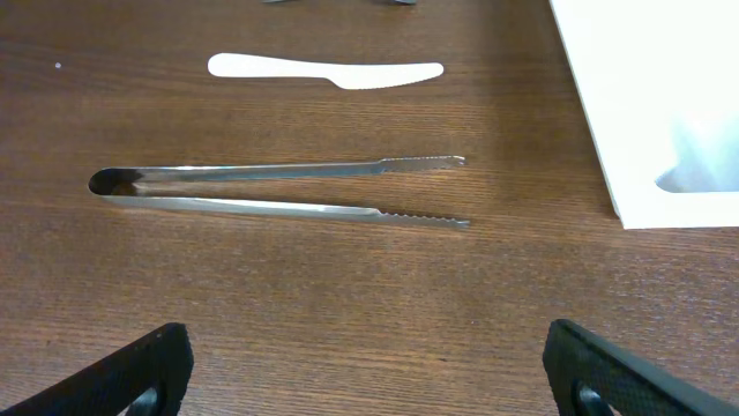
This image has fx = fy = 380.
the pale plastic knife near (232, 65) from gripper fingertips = 0.261 m
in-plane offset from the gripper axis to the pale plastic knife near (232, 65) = left by 0.106 m, up by 0.045 m
